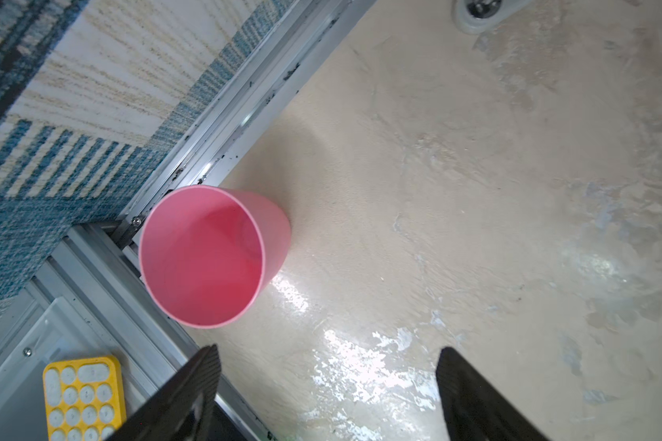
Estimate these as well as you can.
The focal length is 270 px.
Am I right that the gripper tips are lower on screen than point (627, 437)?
No.
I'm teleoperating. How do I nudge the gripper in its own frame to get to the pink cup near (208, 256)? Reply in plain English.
The gripper should go 9.7 cm left, 3.9 cm down and 11.3 cm forward.
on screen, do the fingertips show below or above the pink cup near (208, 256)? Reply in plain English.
In the frame, the fingertips are below the pink cup near (208, 256).
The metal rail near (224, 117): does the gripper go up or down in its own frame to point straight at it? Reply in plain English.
You'd move up.
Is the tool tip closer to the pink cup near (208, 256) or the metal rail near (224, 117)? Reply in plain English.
Go with the pink cup.
